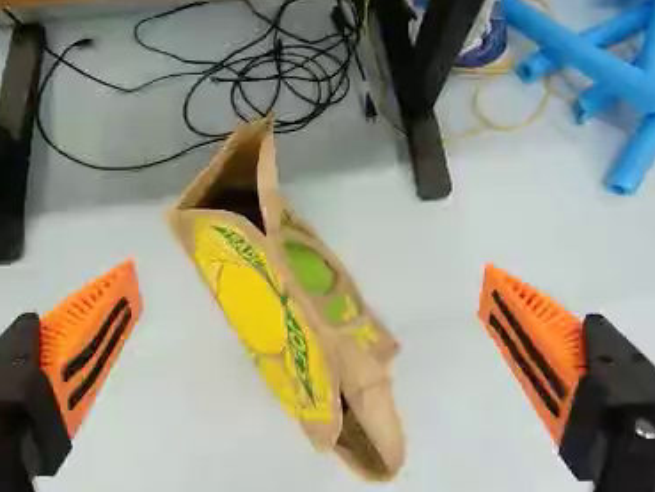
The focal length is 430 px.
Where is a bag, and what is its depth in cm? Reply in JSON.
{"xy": [320, 347], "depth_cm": 52.7}
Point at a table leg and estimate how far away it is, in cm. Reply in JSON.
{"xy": [423, 63], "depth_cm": 79.3}
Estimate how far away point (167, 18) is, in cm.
109.2
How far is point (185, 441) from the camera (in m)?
0.732
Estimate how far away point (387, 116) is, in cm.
98.1
